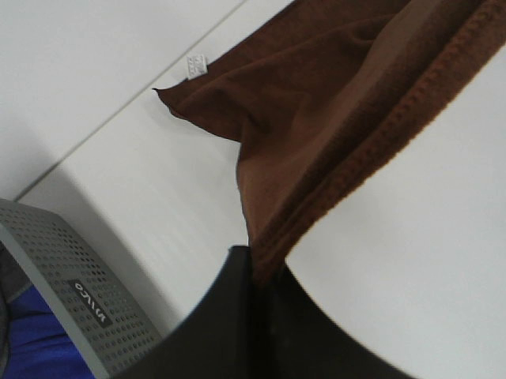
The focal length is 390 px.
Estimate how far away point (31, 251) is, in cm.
34.1
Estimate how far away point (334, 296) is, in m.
0.431
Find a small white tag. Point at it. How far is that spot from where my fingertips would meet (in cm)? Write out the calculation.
Where the fingertips would meet: pixel (251, 274), depth ≈ 12.1 cm
Small white tag: pixel (195, 65), depth ≈ 51.0 cm
Ahead = object depth − fingertip depth = 51.0 − 12.1 = 38.9 cm
Right of the fingertips ≈ -7.3 cm
Down from the fingertips ≈ -17.2 cm
Total distance = √(ahead² + right² + down²) = √(38.9² + (-7.3)² + (-17.2)²) = 43.2 cm
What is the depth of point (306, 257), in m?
0.446
